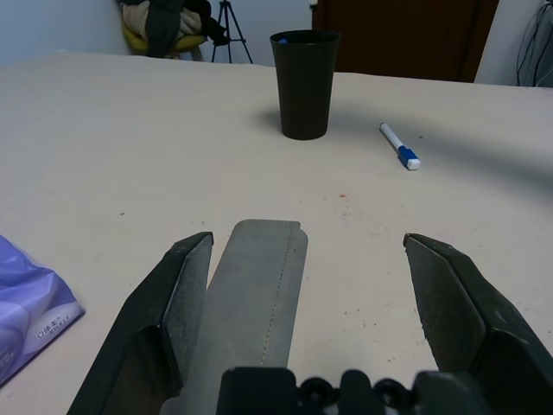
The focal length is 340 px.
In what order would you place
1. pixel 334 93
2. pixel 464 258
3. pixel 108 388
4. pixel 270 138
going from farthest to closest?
pixel 334 93
pixel 270 138
pixel 464 258
pixel 108 388

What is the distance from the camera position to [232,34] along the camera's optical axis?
2.26 m

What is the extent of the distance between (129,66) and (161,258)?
2.237 feet

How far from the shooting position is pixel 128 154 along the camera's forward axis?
1.379ft

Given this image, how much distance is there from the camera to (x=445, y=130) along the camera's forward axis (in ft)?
1.43

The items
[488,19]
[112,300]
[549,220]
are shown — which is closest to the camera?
[112,300]

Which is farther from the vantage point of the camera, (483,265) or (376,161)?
(376,161)

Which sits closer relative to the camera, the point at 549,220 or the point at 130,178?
the point at 549,220

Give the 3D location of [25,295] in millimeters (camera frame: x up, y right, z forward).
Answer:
(-49, -142, 191)

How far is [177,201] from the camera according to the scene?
1.100ft

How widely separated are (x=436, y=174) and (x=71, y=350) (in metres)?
0.35

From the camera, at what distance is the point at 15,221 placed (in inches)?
12.60

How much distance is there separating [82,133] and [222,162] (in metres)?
0.24

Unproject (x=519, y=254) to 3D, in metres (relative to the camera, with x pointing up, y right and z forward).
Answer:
(-0.034, 0.184, 0.257)

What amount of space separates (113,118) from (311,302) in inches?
17.49

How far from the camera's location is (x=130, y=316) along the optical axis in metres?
0.08

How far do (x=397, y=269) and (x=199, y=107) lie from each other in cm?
41.4

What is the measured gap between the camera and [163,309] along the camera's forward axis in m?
0.08

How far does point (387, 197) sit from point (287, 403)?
292mm

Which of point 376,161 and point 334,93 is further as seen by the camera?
point 334,93

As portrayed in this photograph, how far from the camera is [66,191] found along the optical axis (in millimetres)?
359

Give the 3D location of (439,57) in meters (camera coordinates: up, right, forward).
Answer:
(0.806, 0.860, 1.793)

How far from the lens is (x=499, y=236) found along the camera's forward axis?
0.27 metres
